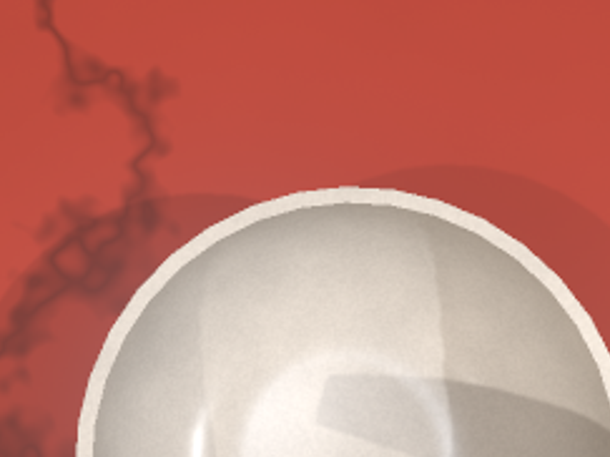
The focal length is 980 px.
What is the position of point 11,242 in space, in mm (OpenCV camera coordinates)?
(-65, 3, 214)

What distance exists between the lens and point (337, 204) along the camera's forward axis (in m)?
0.189

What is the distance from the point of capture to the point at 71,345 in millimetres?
211

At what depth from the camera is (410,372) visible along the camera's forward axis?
21.2 cm

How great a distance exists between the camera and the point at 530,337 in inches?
7.89

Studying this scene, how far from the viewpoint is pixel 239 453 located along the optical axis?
8.11 inches

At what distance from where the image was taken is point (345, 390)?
0.210m

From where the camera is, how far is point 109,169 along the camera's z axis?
0.718ft

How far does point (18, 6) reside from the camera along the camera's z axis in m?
0.224

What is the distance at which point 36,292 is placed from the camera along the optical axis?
21.3 cm
